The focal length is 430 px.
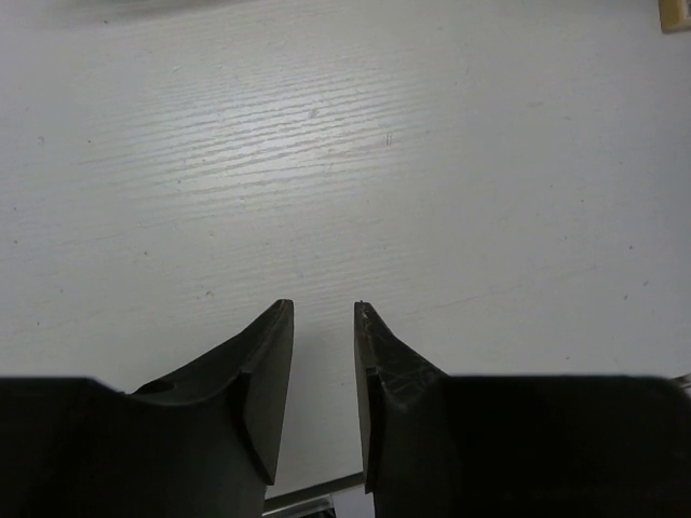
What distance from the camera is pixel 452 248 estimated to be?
0.894 ft

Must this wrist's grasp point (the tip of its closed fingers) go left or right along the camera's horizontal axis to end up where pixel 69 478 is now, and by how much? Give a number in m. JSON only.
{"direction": "left", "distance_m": 0.016}

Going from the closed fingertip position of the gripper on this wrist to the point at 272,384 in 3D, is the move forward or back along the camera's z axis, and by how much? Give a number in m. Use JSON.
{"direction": "back", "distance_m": 0.043}

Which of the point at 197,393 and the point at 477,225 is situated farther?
the point at 477,225

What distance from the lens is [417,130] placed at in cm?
26.4

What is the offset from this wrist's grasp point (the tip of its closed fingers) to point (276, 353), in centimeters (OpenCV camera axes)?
(-1.1, 0.7, -3.8)

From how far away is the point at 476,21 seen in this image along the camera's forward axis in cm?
26.7

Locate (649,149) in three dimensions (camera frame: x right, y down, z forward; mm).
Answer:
(217, -79, 291)

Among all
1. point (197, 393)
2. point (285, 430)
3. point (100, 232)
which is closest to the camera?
point (197, 393)

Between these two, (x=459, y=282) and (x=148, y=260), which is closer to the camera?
(x=148, y=260)

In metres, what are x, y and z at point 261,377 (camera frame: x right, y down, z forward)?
(-0.016, 0.025, 0.092)

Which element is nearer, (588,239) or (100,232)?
(100,232)

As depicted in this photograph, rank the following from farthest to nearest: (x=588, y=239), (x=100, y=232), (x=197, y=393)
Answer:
(x=588, y=239) → (x=100, y=232) → (x=197, y=393)

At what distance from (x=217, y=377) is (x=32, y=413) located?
5.0cm

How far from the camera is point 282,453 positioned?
263 mm

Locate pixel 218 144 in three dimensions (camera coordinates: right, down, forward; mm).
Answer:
(-69, -69, 247)

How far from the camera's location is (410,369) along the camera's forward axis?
3.38 inches

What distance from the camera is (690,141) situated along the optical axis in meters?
0.295

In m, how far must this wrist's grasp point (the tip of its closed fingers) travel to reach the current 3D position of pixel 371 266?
0.119

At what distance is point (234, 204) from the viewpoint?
0.820 ft

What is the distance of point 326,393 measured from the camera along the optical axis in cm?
26.5

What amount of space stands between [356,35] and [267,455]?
243mm

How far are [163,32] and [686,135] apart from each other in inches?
13.82

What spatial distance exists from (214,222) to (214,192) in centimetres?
1.8

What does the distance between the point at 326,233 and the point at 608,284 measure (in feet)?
0.657

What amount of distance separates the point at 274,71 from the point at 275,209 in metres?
0.081

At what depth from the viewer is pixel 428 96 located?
264 millimetres
